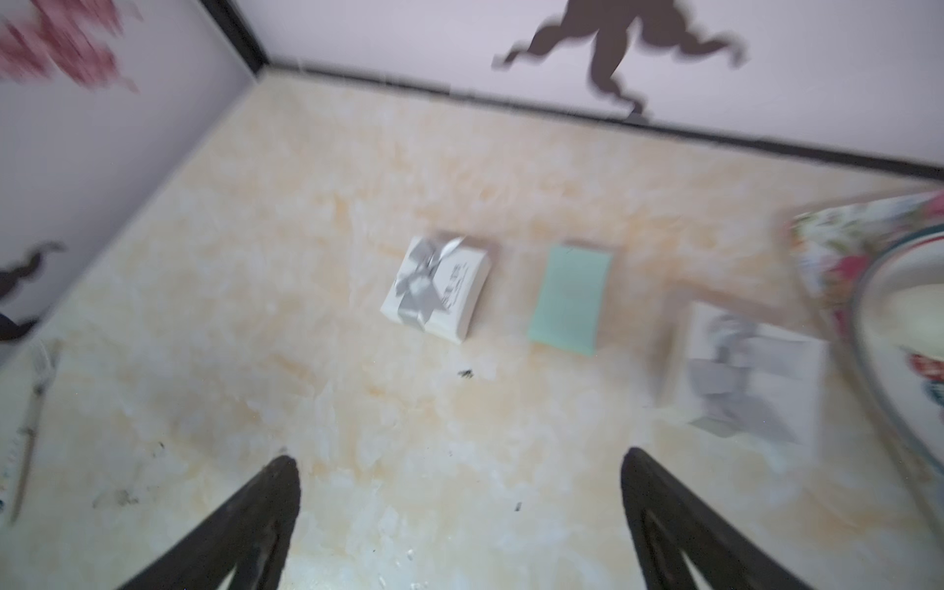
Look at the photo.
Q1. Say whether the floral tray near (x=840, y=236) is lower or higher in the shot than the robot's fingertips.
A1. Higher.

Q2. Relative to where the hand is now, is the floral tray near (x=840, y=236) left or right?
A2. Right.

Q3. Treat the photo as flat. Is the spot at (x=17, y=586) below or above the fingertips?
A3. Below.

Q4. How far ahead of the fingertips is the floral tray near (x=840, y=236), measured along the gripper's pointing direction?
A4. 0.192 meters.

